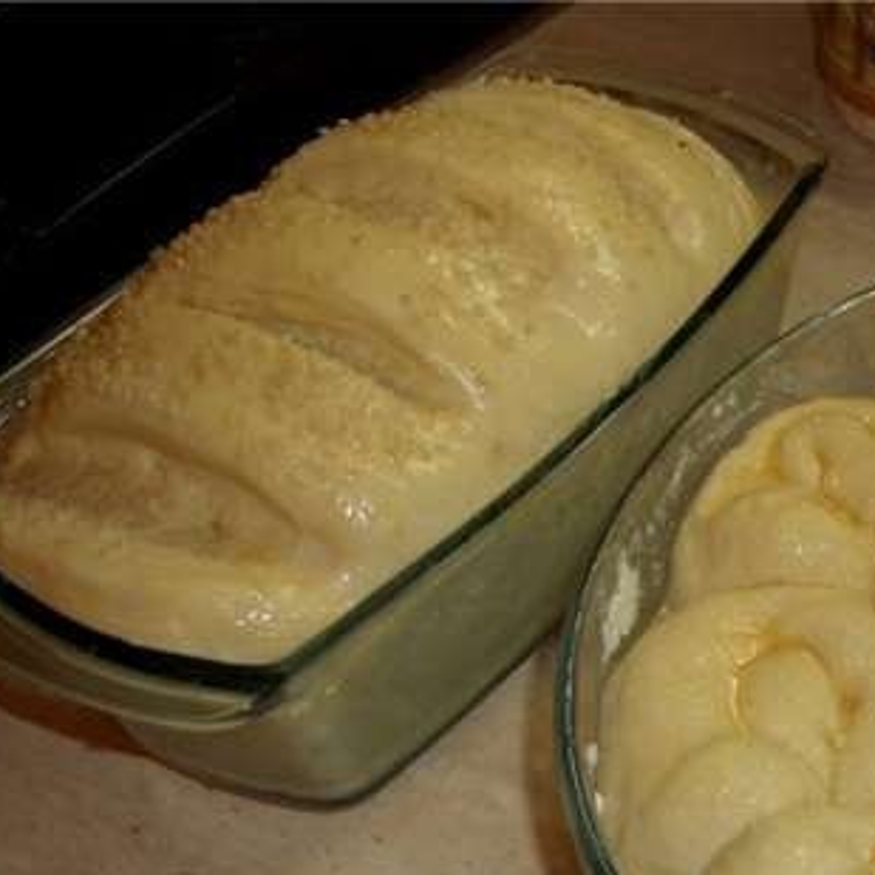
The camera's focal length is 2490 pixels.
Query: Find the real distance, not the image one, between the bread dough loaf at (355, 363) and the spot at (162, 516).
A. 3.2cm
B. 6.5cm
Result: B.
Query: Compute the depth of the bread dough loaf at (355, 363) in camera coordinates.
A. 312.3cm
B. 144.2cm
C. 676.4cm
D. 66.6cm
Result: D.
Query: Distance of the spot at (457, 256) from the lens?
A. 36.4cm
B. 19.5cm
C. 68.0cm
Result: C.
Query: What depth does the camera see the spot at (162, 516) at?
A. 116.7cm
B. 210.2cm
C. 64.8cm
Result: C.
